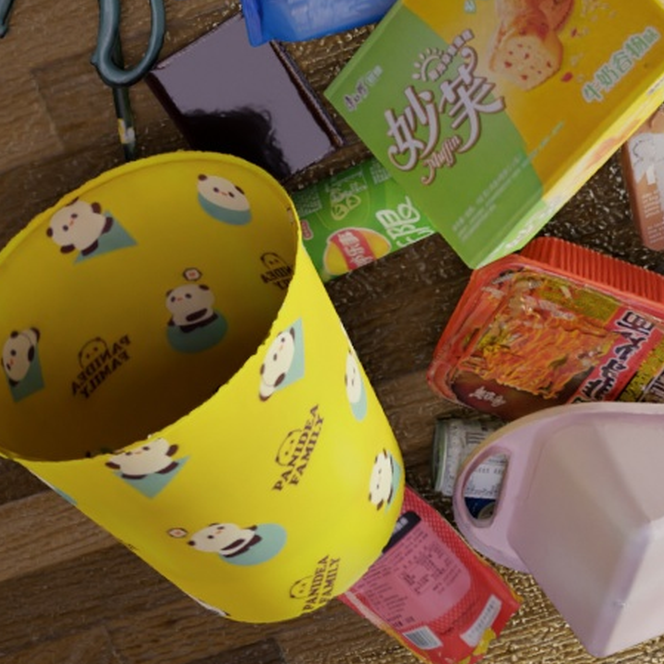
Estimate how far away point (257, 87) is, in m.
0.948
